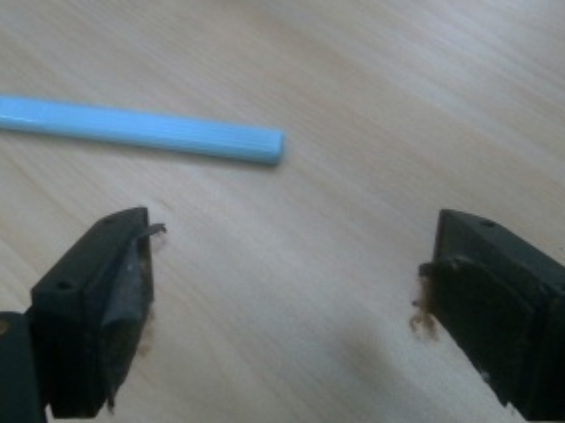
The toothbrush at pixel (88, 124) vs the point at (96, 268): is the first one farther from the camera? Return a boolean.
true
Where along the depth axis is the point at (230, 304), counting from the camera (centimetres)?
roughly 13.4 cm
What's the length of the vector from the toothbrush at pixel (88, 124) to the point at (314, 160) (centimetres)?
roughly 8.1 cm
i need the depth for the point at (58, 236)
(Unit: centimetres)
roughly 13.8 cm
Please tell me the depth of the point at (306, 218) as seen from the camera. (Unit: centimetres)
roughly 14.8 cm
